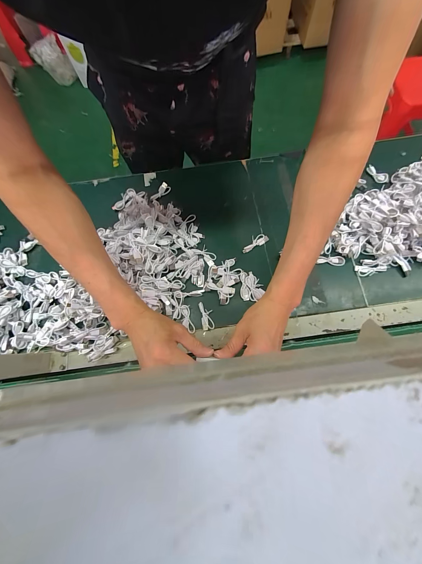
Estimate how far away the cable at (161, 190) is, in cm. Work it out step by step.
Opposite edges: (167, 183), (152, 200)
True span ≈ 5.4 cm
Span in pixels = √((167 - 152)² + (200 - 183)²) = 23 px
Focal length ≈ 230 px
Distance from the camera = focal length · true span / span in pixels = 230 · 5.4 / 23 = 54.0 cm
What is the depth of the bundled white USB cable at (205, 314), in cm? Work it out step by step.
Opposite edges: (201, 302), (206, 331)
True span ≈ 6.1 cm
Span in pixels = √((206 - 201)² + (331 - 302)²) = 29 px
Distance from the camera = focal length · true span / span in pixels = 230 · 6.1 / 29 = 48.4 cm
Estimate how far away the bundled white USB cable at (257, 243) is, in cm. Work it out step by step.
Opposite edges: (242, 251), (268, 237)
True span ≈ 6.5 cm
Span in pixels = √((268 - 242)² + (251 - 237)²) = 30 px
Distance from the camera = focal length · true span / span in pixels = 230 · 6.5 / 30 = 49.8 cm
